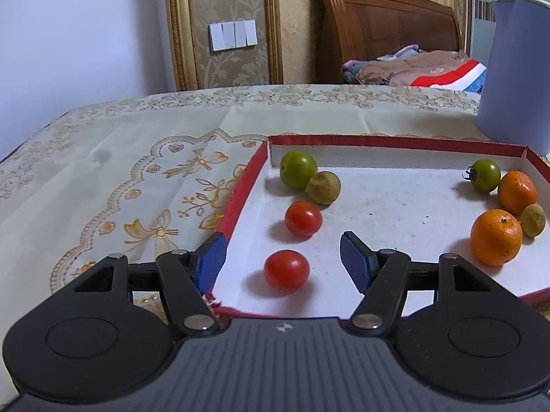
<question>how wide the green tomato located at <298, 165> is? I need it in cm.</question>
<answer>around 3.0 cm</answer>
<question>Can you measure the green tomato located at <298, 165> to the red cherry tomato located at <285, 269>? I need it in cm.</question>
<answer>around 10.5 cm</answer>
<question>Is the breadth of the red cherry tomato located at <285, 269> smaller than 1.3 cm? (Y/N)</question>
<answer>N</answer>
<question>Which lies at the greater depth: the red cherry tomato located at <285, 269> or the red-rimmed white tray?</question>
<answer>the red-rimmed white tray</answer>
